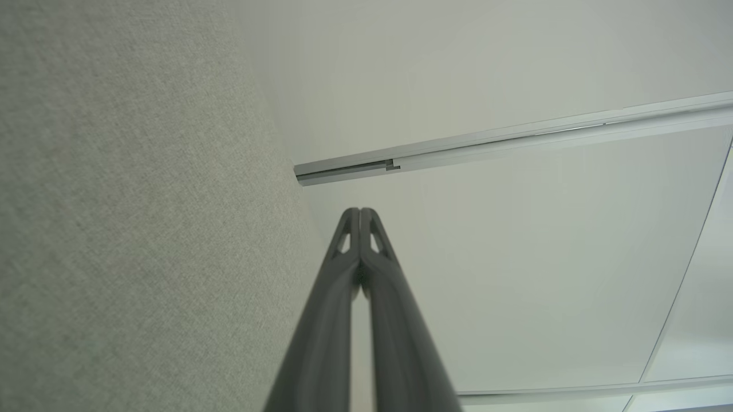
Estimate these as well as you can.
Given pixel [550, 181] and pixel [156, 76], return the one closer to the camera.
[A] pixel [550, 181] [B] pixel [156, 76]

B

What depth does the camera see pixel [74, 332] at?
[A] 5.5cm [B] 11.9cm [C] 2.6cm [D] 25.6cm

B

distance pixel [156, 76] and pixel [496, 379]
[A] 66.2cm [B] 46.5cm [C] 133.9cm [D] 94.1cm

C

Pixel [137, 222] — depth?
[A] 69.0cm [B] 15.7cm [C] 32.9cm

B

